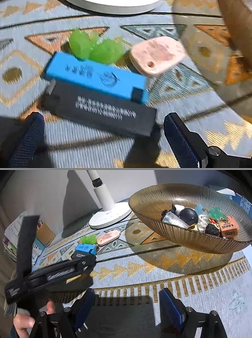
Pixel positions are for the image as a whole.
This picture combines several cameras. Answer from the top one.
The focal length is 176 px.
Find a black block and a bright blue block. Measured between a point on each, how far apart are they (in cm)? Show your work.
Black block: pixel (102, 113), depth ≈ 11.4 cm
Bright blue block: pixel (96, 78), depth ≈ 12.9 cm
Offset across the image ≈ 2.3 cm
Depth offset = 12.9 - 11.4 = 1.5 cm
Straight-line distance = √(offset across the image² + depth offset²) = √(2.3² + 1.5²) = 2.7 cm
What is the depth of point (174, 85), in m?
0.145
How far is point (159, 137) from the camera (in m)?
0.118
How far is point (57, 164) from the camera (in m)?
0.102
